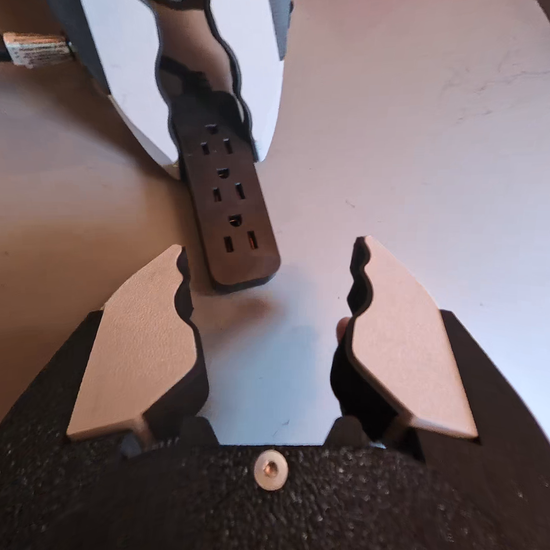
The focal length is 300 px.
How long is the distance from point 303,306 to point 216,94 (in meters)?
0.138

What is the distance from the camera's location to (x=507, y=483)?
0.053 meters

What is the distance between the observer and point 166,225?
17.6cm

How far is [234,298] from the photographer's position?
0.173 m

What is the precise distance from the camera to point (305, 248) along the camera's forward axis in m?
0.185

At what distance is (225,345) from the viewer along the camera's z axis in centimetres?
16.7

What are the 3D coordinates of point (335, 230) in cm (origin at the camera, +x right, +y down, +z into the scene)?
(4.0, -3.0, 19.0)

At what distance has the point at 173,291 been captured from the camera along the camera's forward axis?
0.307ft

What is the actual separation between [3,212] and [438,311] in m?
0.220

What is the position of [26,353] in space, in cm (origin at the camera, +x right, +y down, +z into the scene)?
(-12.6, 3.9, 15.3)

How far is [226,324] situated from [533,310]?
0.199 m

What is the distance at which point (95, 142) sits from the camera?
0.592ft

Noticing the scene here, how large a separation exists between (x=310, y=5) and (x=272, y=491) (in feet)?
1.023

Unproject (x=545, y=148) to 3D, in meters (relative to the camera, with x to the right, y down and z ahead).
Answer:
(0.214, -0.101, 0.228)

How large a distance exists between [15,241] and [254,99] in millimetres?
153

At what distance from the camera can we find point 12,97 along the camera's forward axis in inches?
7.04

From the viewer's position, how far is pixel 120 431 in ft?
0.198

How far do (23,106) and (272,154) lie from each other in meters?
0.159
